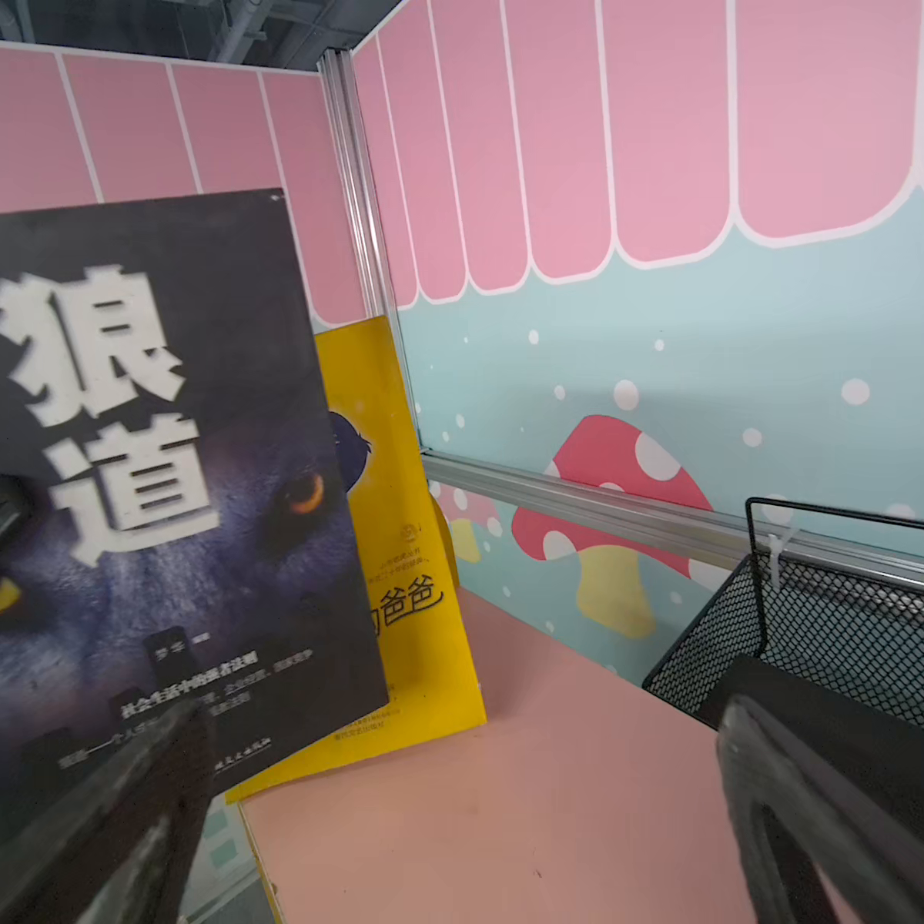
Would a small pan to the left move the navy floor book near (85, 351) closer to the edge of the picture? no
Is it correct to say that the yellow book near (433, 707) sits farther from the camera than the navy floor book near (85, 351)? yes
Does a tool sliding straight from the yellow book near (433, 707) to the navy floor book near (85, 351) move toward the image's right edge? no
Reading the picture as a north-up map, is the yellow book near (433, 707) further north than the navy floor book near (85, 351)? no
